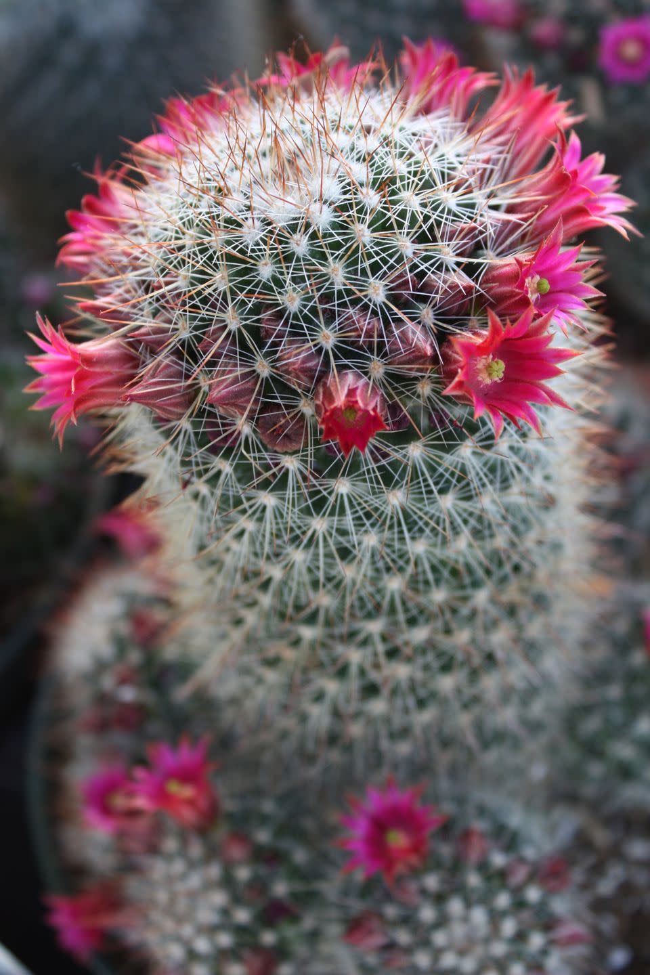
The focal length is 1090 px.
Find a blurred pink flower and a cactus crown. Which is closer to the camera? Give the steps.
Blurred pink flower: at (388, 831), depth ~ 16.8 cm
Cactus crown: at (354, 370), depth ~ 13.5 cm
Compare the depths: 13.5 < 16.8
Closer: cactus crown
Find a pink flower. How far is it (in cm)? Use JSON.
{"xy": [506, 370], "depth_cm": 12.8}
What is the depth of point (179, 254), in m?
0.139
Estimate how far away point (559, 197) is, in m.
0.140
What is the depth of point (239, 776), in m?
0.201
